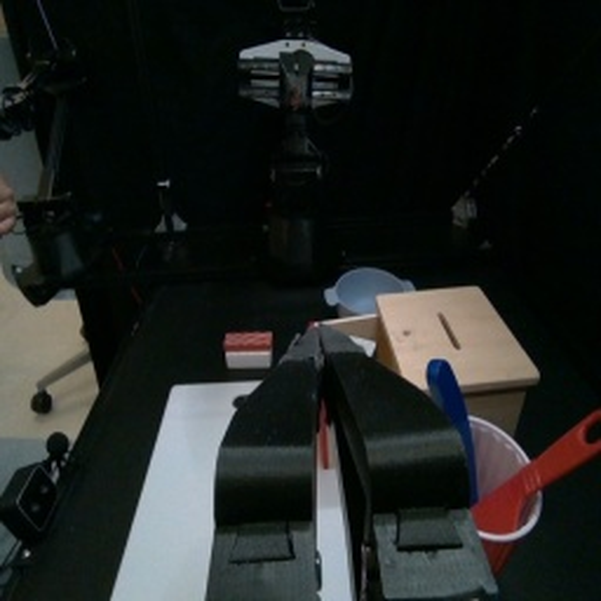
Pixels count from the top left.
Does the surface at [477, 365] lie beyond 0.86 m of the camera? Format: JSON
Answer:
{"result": false}
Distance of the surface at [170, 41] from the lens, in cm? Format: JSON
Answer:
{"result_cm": 88.0}
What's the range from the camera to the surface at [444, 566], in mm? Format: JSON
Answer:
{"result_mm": 64}
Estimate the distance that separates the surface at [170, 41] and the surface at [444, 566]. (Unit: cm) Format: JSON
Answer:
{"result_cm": 102.0}
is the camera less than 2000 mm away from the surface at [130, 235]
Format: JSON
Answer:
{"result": true}
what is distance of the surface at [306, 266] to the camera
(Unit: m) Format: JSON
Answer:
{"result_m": 0.768}
